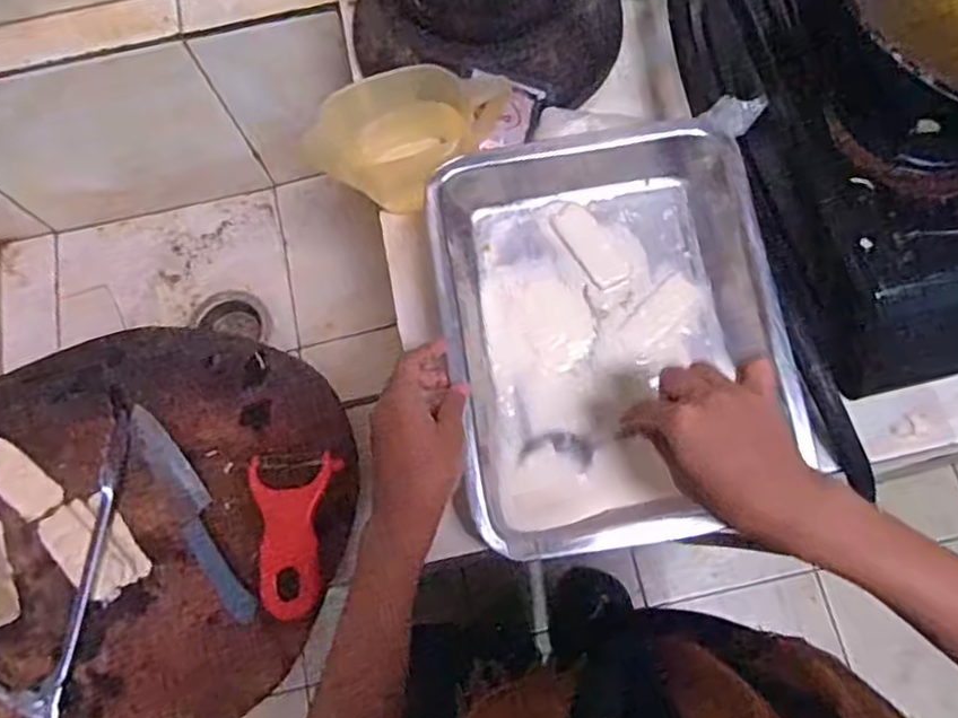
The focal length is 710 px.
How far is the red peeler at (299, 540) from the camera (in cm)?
50.2
